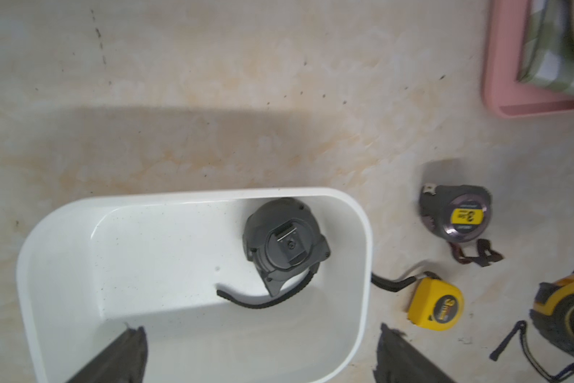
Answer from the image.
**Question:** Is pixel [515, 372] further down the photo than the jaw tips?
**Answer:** yes

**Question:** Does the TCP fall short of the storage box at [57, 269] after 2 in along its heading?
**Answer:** yes

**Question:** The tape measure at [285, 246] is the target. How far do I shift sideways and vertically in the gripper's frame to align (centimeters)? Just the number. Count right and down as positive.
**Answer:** (2.9, 3.9)

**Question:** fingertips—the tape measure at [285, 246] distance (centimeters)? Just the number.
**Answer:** 11.5

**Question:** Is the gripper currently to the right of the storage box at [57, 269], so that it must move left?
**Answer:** yes

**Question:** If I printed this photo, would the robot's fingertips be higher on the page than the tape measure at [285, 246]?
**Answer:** no

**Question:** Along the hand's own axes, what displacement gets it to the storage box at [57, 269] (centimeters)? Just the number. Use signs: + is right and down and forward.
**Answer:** (-13.3, 2.7, 6.5)

